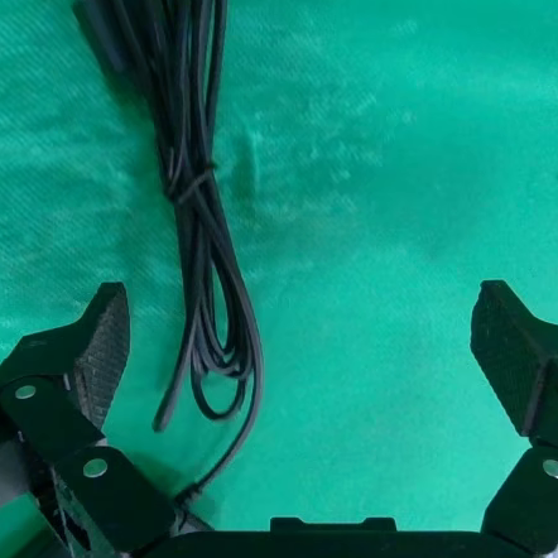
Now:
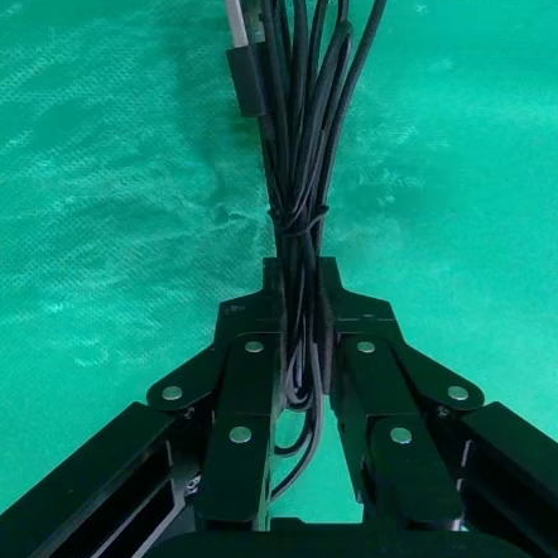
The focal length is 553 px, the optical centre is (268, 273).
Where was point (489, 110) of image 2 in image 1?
[455, 81]
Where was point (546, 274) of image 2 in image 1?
[507, 259]
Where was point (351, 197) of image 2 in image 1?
[302, 171]
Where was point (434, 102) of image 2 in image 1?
[396, 70]
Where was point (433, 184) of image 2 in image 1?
[392, 160]
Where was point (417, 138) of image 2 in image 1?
[376, 108]
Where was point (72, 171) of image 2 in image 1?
out of view
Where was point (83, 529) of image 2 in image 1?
on the gripper
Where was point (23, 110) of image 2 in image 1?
out of view
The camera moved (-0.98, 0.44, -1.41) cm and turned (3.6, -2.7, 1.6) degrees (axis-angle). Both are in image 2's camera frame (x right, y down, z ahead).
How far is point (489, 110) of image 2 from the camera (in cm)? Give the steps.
Match in image 1: (455, 81)
Lens distortion: small
Corrected for the turn = (455, 81) rotated by (-3.6, 2.7, -1.6) degrees = (475, 111)
Parallax in x = 475 − 489 = -14 px
Pixels from centre = 475 − 268 = 207 px
Depth = (focal length × move right − pixels from centre × move ahead) ÷ parallax = (553 × (-0.98) − 207 × (-1.41)) ÷ (-14) = (-541.94 − (-291.87)) ÷ (-14) = -250.07 ÷ (-14) = 17.9 cm
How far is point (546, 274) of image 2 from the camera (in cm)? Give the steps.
Match in image 1: (507, 259)
Lens distortion: small
Corrected for the turn = (507, 259) rotated by (-3.6, 2.7, -1.6) degrees = (539, 287)
Parallax in y = 287 − 274 = 13 px
Pixels from centre = 287 − 273 = 14 px
Depth = (focal length × move down − pixels from centre × move ahead) ÷ parallax = (553 × 0.44 − 14 × (-1.41)) ÷ 13 = (243.32 − (-19.74)) ÷ 13 = 263.06 ÷ 13 = 20.2 cm
